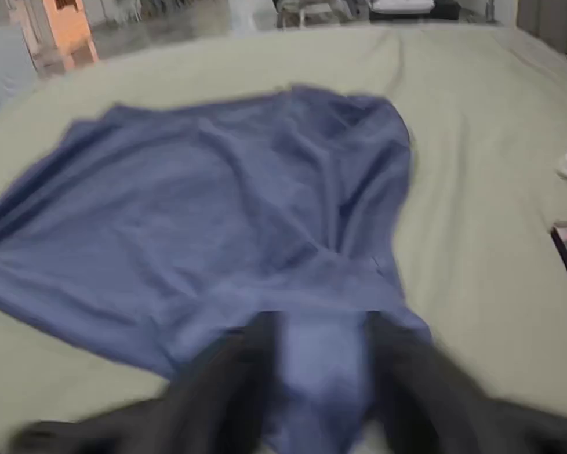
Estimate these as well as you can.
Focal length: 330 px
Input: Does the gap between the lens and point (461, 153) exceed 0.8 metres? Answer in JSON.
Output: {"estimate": false}
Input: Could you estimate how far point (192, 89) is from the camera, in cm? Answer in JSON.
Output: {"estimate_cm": 62.4}
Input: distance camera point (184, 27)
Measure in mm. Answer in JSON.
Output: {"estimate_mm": 4067}
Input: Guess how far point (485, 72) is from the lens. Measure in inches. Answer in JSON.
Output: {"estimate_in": 20.8}
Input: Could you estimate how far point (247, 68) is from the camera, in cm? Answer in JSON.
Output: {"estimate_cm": 67.4}
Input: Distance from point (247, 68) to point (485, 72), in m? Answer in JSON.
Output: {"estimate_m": 0.517}
